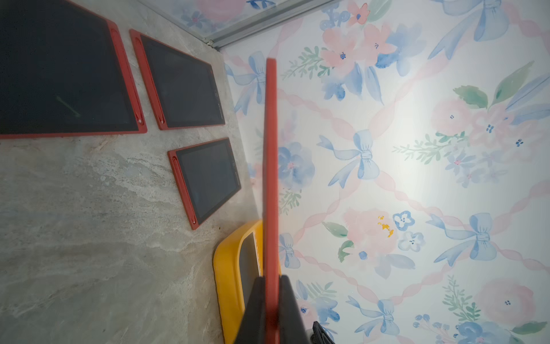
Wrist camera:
Operator: depth of point (485, 60)
Robot: 44.4 centimetres.
Operator: Give me the depth of point (90, 145).
Robot: 22.9 centimetres.
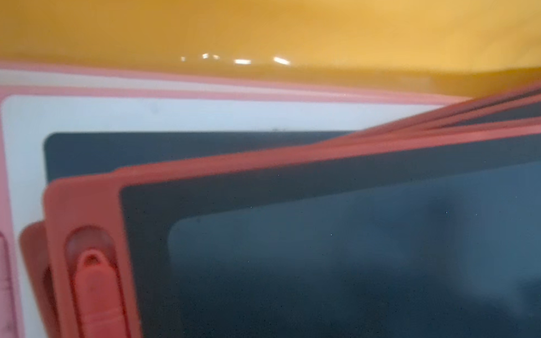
Operator: depth of point (479, 294)
Robot: 12.6 centimetres.
Operator: Give me the depth of point (124, 125).
Robot: 11.0 centimetres.
